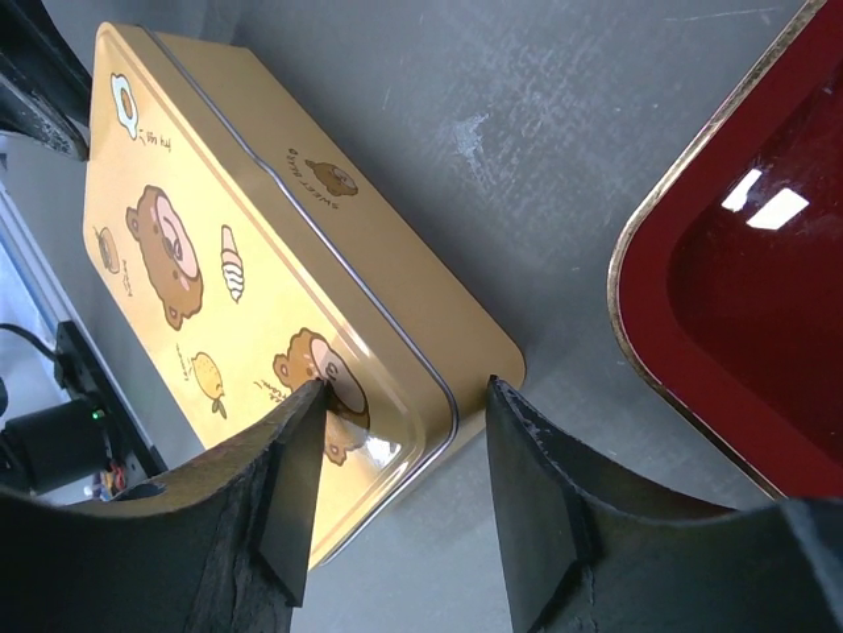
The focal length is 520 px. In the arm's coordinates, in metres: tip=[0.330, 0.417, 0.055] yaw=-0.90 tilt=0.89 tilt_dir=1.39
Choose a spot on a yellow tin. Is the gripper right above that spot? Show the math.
Yellow tin: pixel (261, 271)
Spot straight below the gripper: (408, 390)
Offset right in the picture ~ -0.044 m
Offset up in the picture ~ 0.032 m
Picture right, in the arm's axes = (cos(yaw), sin(yaw)) = (cos(-0.90), sin(-0.90)) = (0.622, -0.783)
Picture up, in the arm's axes = (-sin(yaw), cos(yaw)) = (0.783, 0.622)
Move = offset right * picture right + offset up * picture up = -0.044 * (0.622, -0.783) + 0.032 * (0.783, 0.622) = (-0.002, 0.054) m
Target = tip + move = (0.330, 0.417) + (-0.002, 0.054) = (0.328, 0.471) m
Distance to move = sqrt((-0.002)**2 + 0.054**2) = 0.054 m
Lined up (within 0.02 m)? 0.054 >= 0.02, so no
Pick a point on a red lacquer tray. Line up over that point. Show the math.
Red lacquer tray: pixel (727, 271)
Spot straight below the gripper: (408, 390)
Offset right in the picture ~ 0.071 m
Offset up in the picture ~ 0.038 m
Picture right, in the arm's axes = (cos(yaw), sin(yaw)) = (cos(-0.90), sin(-0.90)) = (0.622, -0.783)
Picture up, in the arm's axes = (-sin(yaw), cos(yaw)) = (0.783, 0.622)
Move = offset right * picture right + offset up * picture up = 0.071 * (0.622, -0.783) + 0.038 * (0.783, 0.622) = (0.074, -0.032) m
Target = tip + move = (0.330, 0.417) + (0.074, -0.032) = (0.404, 0.385) m
Distance to move = sqrt(0.074**2 + (-0.032)**2) = 0.081 m
Lined up to begin with (within 0.02 m)? 0.081 >= 0.02, so no
